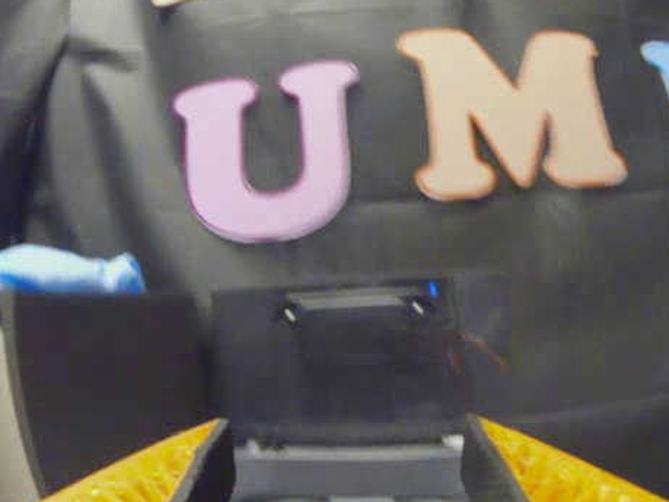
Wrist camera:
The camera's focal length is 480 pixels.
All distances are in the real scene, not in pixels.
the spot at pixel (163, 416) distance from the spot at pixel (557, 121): 69 centimetres
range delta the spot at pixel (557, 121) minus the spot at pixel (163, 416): 18 centimetres
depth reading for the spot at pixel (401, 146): 67 centimetres
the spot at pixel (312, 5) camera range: 72 centimetres
